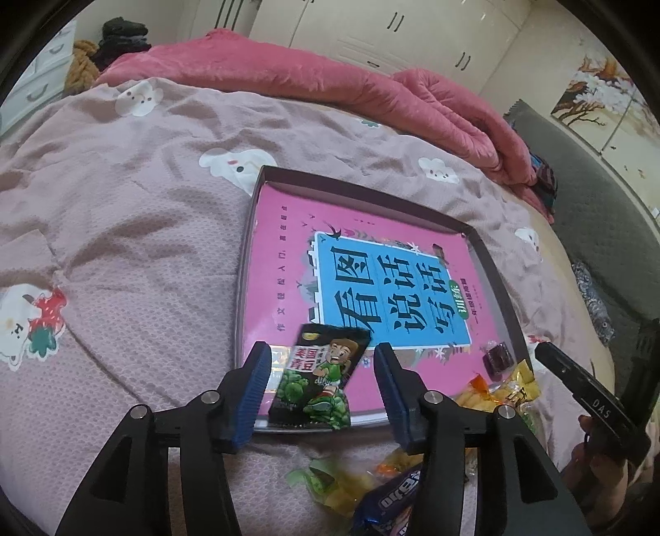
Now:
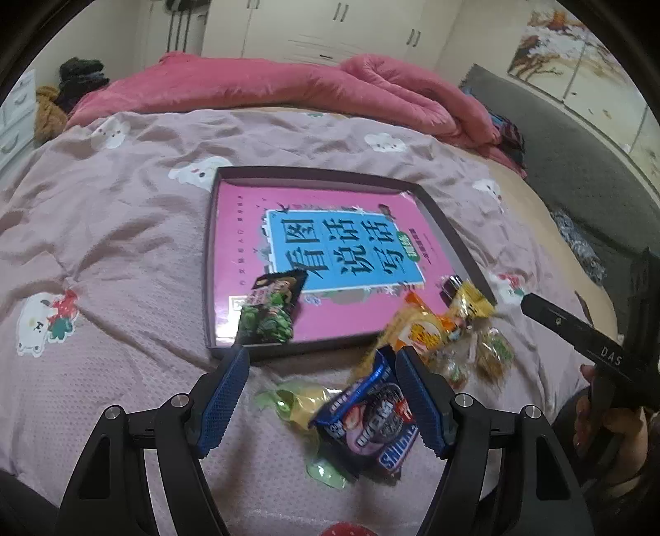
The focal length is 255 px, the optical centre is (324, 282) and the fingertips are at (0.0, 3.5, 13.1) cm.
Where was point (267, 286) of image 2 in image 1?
[319, 347]
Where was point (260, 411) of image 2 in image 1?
[289, 488]
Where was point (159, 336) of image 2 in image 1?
[167, 386]
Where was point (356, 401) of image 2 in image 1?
[409, 500]
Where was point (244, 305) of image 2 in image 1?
[288, 368]
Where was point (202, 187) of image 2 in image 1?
[239, 186]
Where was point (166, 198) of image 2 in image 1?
[192, 192]
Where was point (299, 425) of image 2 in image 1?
[334, 510]
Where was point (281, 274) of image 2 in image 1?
[336, 332]
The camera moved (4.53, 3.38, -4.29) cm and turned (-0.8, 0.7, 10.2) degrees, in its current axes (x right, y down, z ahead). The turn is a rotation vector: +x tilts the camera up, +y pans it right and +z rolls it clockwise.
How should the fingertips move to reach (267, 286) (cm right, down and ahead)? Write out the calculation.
Same point in image 1: (319, 347)
Lens distortion: small
Without the rotation = (319, 347) rotated by (0.8, -0.7, -10.2) degrees = (327, 343)
Parallax in x = 327 - 267 = 60 px
Pixels from centre = 327 - 324 = 3 px
Depth = (focal length * move right - pixels from centre * move ahead) / parallax = (255 * 4.53 - 3 * (-4.29)) / 60 = (1155.15 - (-12.87)) / 60 = 1168.02 / 60 = 19.5 cm
Right of the camera = (x - centre x) * depth / focal length = (267 - 324) * 19.5 / 255 = -4.4 cm
Down from the camera = (y - centre y) * depth / focal length = (286 - 282) * 19.5 / 255 = 0.3 cm
From the fingertips = (right, down, depth) - fingertips = (-4.4, 0.3, 19.5) - (0.0, 3.5, 13.1) = (-4.4, -3.2, 6.4) cm
Between the fingers? no
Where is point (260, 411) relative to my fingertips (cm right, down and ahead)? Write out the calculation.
Same point in image 1: (289, 488)
Lens distortion: too large to triangulate
Depth ≈ 15.9 cm
Right of the camera ≈ -4.5 cm
Down from the camera ≈ 9.1 cm
From the fingertips = (right, down, depth) - fingertips = (-4.5, 9.1, 15.9) - (0.0, 3.5, 13.1) = (-4.5, 5.6, 2.8) cm
Between the fingers? no
